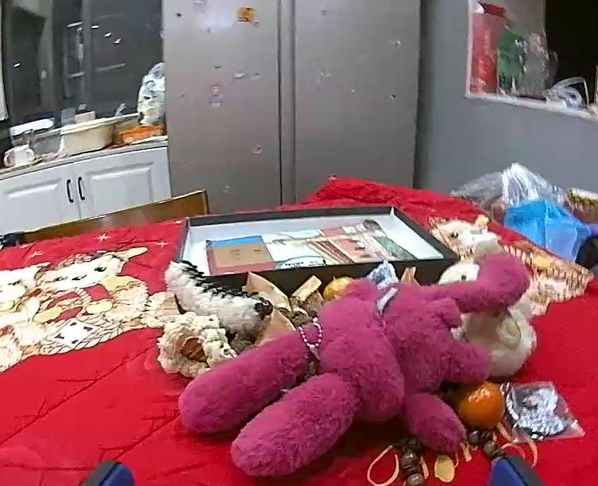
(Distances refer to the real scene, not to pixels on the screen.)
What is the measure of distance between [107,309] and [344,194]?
1.600 feet

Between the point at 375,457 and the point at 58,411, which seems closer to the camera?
the point at 375,457

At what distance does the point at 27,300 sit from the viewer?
0.464 m

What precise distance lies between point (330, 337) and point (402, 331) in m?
0.045

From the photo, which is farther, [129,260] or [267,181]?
[267,181]

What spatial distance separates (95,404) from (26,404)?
2.72 inches

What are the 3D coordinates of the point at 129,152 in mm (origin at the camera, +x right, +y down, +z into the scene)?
(-737, -423, 1754)

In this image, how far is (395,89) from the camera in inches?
58.14

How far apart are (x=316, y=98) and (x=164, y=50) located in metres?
0.544

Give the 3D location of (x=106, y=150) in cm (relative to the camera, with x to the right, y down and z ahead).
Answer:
(-88.1, -46.6, 181.3)

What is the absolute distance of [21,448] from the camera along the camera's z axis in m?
0.238

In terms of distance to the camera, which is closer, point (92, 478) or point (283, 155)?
point (92, 478)

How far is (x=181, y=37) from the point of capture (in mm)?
1277

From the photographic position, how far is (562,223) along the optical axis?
1.787ft

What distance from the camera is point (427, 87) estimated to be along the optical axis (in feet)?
4.966

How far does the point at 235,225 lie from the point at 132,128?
1.547 meters

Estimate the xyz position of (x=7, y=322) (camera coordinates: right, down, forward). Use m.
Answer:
(-0.347, 0.073, 0.415)

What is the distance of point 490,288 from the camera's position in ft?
0.950

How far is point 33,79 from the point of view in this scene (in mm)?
1930

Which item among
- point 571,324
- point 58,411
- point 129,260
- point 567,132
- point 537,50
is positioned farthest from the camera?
point 537,50

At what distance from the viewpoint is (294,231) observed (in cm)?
62.3

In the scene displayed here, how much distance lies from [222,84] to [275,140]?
10.75 inches

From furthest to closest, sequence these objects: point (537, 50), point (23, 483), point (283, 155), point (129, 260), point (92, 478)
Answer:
1. point (283, 155)
2. point (537, 50)
3. point (129, 260)
4. point (23, 483)
5. point (92, 478)
